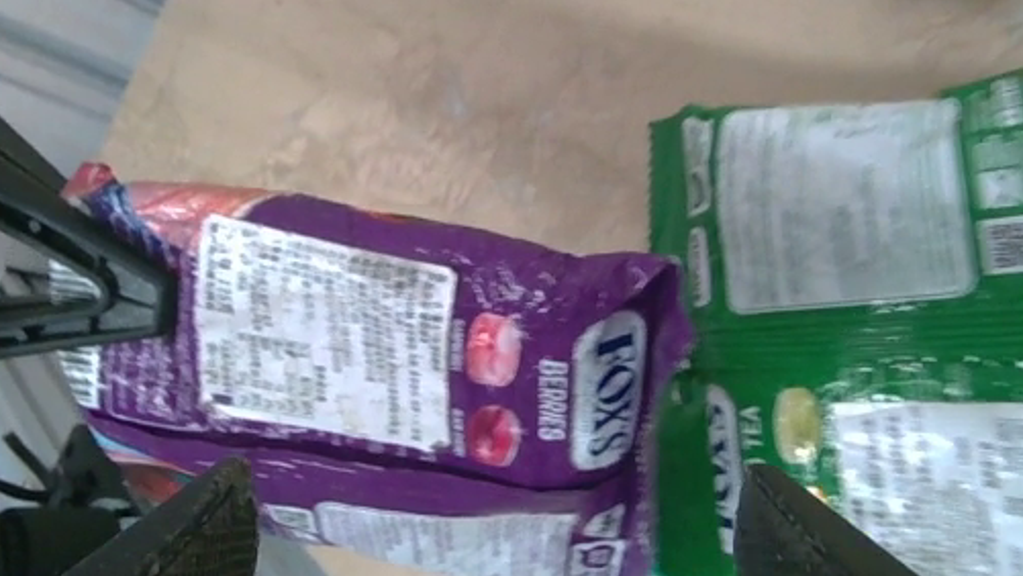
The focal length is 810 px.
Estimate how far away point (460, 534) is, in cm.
19.3
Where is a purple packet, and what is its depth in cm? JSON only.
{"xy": [444, 374], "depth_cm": 16.4}
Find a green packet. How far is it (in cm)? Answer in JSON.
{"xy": [979, 211], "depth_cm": 17.3}
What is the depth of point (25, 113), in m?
0.621
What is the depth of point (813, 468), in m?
0.191
